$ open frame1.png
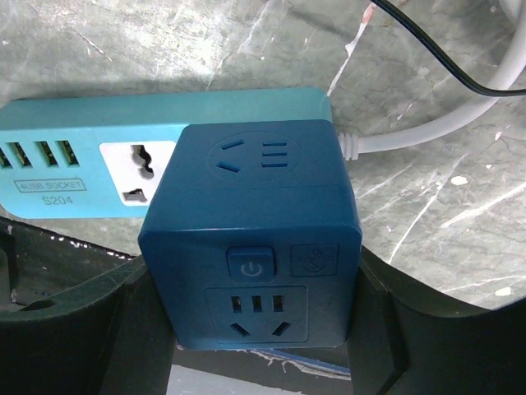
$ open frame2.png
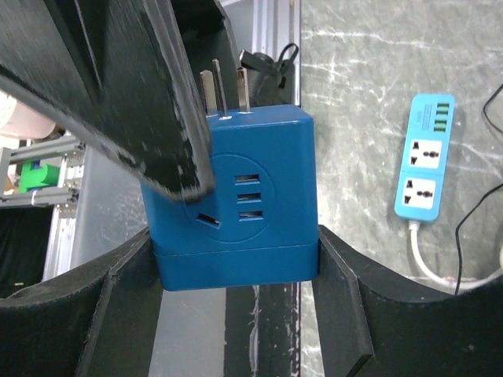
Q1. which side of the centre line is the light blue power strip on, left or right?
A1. right

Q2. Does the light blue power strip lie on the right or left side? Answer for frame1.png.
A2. left

